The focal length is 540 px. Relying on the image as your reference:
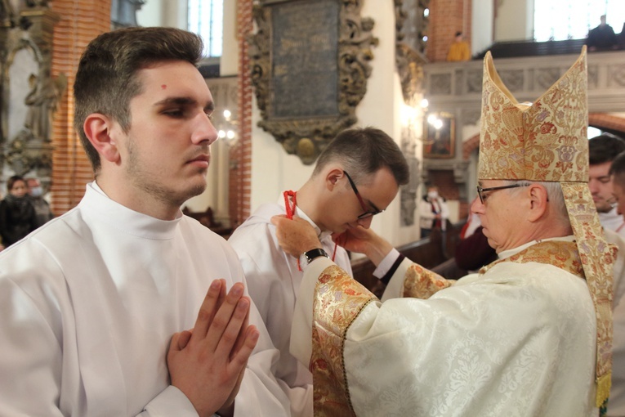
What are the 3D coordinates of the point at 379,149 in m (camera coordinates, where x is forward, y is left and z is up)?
(2.31, -0.29, 0.25)

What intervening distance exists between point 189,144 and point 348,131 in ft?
4.06

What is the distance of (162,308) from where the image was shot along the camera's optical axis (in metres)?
1.31

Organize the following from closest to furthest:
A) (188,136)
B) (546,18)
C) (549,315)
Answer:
(188,136)
(549,315)
(546,18)

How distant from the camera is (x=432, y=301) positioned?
175 cm

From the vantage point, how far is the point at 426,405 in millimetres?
1646

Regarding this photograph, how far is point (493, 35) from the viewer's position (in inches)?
714

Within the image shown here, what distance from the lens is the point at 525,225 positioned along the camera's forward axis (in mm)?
1833

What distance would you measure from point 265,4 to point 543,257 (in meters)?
5.51

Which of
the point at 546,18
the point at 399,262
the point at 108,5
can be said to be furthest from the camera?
the point at 546,18

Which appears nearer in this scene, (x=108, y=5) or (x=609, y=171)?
(x=609, y=171)

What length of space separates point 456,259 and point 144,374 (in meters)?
2.68

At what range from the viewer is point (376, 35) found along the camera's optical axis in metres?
6.14

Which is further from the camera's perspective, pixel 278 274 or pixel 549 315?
pixel 278 274

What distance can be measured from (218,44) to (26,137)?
11.4 m

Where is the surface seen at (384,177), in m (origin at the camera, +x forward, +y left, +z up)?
(2.31, -0.31, 0.13)

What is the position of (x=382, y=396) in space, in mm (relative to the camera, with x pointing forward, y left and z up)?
(1715, -223, -598)

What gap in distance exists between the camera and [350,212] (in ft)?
7.66

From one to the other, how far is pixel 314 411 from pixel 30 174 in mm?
8526

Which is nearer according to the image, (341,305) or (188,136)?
(188,136)

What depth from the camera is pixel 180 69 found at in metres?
1.33

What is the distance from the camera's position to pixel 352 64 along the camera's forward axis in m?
6.09

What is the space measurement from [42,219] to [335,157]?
5.44m
